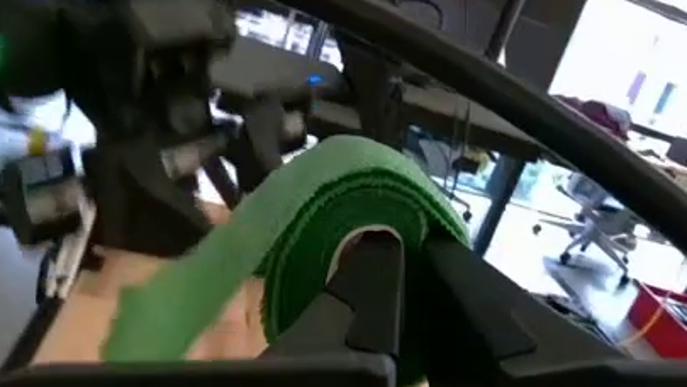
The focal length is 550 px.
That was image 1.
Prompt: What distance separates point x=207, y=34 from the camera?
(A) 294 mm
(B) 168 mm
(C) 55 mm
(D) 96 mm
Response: A

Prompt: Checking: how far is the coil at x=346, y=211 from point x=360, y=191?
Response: 4 mm

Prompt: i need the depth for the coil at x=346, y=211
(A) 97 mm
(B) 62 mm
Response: A

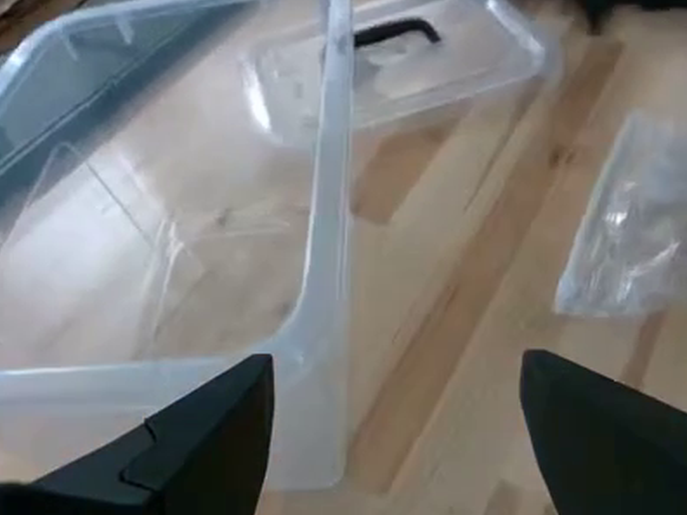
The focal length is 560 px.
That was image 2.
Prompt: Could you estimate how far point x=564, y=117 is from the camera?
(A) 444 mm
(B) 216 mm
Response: A

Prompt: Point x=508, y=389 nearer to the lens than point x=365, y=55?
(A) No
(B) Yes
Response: B

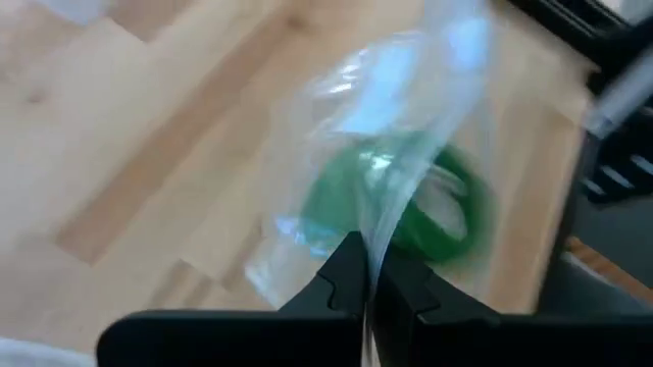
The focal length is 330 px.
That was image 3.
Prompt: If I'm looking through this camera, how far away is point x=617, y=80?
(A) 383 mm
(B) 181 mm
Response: A

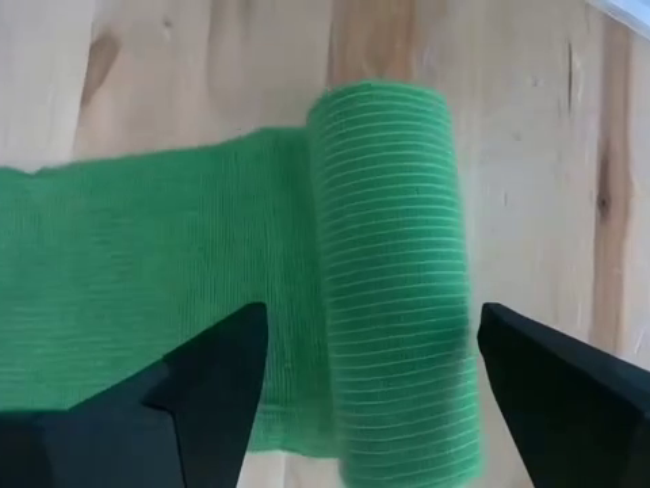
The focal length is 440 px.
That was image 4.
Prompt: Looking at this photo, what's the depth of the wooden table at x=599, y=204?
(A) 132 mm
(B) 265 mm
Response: A

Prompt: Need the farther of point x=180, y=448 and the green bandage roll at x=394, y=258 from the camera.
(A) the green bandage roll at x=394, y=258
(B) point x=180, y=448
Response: A

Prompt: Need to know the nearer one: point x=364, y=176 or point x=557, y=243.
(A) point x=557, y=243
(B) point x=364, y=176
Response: B

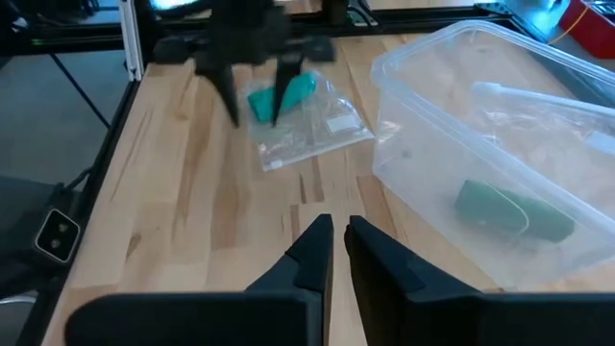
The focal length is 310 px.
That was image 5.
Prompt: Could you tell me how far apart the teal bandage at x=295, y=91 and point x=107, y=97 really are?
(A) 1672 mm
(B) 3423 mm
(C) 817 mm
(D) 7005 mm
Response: A

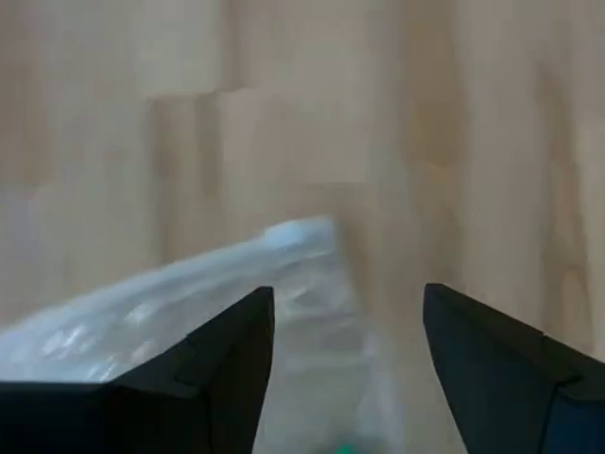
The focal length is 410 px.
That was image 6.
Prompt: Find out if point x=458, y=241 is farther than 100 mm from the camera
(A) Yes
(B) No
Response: A

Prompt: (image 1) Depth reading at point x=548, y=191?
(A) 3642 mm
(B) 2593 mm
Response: A

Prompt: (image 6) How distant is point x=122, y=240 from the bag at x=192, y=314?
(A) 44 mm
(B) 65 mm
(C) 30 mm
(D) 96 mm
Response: A

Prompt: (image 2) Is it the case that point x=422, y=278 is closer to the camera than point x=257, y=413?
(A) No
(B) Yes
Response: A

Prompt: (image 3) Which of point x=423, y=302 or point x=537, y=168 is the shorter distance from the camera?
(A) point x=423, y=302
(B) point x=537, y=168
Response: A

